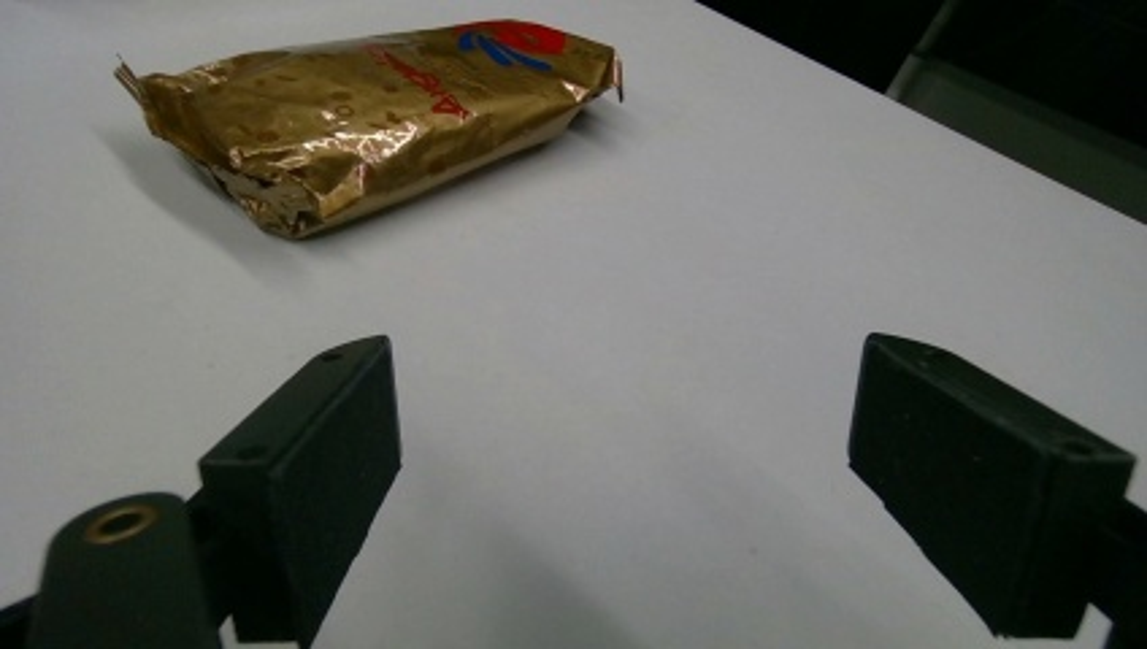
<question>From end to end, how long is the packet in inches? Tell me briefly.</question>
<answer>It measures roughly 5.7 in.</answer>
<question>Looking at this photo, what's the depth of the packet in inches? Tell me briefly.</question>
<answer>Somewhere near 7.7 in.</answer>
